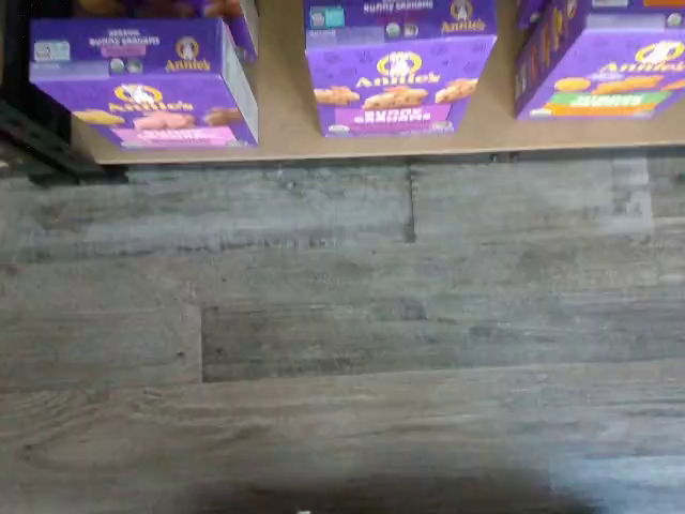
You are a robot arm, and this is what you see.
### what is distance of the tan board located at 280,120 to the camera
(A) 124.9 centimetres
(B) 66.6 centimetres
B

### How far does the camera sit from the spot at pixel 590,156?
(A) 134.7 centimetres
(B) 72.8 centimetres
B

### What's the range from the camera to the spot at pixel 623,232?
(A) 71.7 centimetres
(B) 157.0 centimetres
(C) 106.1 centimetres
A

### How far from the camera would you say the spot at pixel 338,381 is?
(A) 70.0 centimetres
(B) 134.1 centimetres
A

